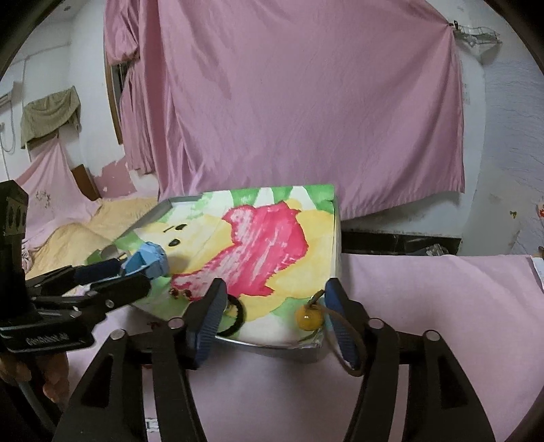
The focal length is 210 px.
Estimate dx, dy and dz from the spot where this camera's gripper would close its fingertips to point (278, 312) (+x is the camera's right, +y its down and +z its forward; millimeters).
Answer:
(3, 42, 57)

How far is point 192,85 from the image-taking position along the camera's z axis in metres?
0.761

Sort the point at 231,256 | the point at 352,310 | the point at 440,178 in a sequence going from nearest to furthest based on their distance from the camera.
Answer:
1. the point at 352,310
2. the point at 231,256
3. the point at 440,178

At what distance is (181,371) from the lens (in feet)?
0.173

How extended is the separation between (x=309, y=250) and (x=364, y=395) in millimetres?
215

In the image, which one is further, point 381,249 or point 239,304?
point 381,249

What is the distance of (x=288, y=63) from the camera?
677mm

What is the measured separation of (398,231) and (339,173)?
22.10 inches

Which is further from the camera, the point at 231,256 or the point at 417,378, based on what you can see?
the point at 231,256

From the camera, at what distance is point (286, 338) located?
16.1 cm

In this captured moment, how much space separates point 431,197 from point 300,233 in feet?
3.456

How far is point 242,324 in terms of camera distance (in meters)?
0.179

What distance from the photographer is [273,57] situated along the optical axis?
0.673 meters

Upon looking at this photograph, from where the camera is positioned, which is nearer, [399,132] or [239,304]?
[239,304]

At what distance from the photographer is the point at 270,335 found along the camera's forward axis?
0.545 ft

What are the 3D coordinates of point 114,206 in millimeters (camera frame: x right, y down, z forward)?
(-1478, -208, 1517)

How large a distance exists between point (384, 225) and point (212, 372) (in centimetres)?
117.6

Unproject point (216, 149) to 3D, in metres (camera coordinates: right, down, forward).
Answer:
(-0.264, -0.367, 0.892)

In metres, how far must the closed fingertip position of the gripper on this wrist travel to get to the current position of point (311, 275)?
0.099

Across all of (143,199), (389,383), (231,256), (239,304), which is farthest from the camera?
(143,199)

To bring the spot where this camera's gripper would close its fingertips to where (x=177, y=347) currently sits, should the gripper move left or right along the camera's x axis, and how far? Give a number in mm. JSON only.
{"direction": "left", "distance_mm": 38}

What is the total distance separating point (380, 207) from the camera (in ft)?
2.862

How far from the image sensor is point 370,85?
64.3 cm

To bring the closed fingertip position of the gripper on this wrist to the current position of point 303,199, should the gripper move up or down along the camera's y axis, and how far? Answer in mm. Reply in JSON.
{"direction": "up", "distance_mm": 84}

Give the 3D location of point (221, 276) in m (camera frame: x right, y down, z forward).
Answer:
(-0.061, 0.055, 0.236)

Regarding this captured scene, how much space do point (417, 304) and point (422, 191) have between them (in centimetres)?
89.2

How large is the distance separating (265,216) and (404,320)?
0.795ft
